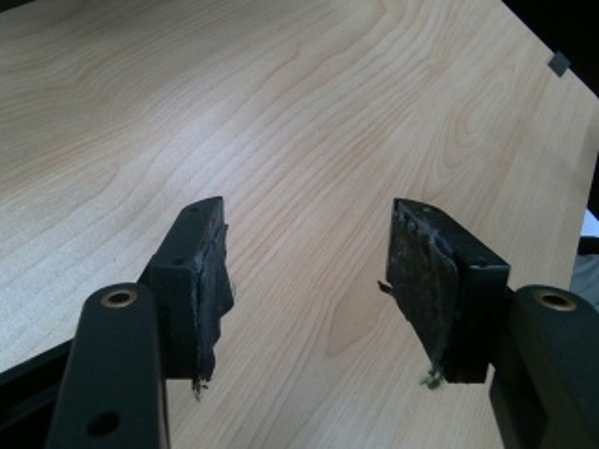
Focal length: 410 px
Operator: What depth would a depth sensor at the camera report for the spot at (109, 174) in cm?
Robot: 17.7
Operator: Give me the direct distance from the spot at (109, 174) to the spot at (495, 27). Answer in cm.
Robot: 44.0
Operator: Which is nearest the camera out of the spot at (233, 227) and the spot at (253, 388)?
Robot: spot at (253, 388)
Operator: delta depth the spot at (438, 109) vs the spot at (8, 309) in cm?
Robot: 18.9
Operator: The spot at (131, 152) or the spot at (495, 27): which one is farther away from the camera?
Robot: spot at (495, 27)
